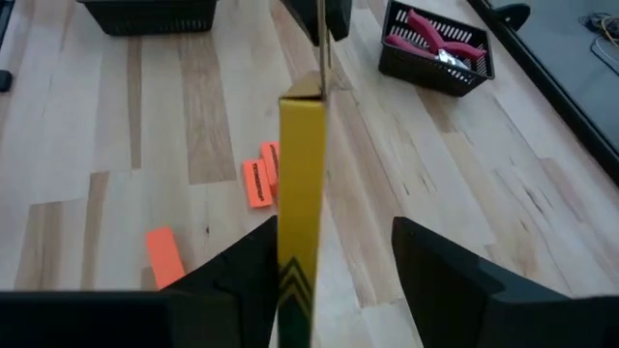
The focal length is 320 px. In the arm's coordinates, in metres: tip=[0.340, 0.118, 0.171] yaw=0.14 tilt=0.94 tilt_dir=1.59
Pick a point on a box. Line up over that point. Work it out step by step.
Box: pixel (302, 193)
Spot straight below the gripper: (286, 317)
Gap right in the picture ≈ -0.019 m (measured parallel to the ground, though from here the point appears right of the landing spot)
Gap up in the picture ≈ -0.011 m (measured parallel to the ground, though from here the point appears above the landing spot)
Picture right, in the arm's axes = (cos(yaw), sin(yaw)) = (cos(0.14), sin(0.14)) = (0.990, 0.140)
Picture up, in the arm's axes = (-sin(yaw), cos(yaw)) = (-0.140, 0.990)
Move = gap right × picture right + gap up × picture up = -0.019 × (0.990, 0.140) + (-0.011) × (-0.140, 0.990) = (-0.017, -0.014) m
New position = tip + move = (0.340, 0.118) + (-0.017, -0.014) = (0.323, 0.104) m
Distance to move = √((-0.017)² + (-0.014)²) = 0.022 m
Already lined up (within 0.02 m)? 0.022 ≥ 0.02, so no
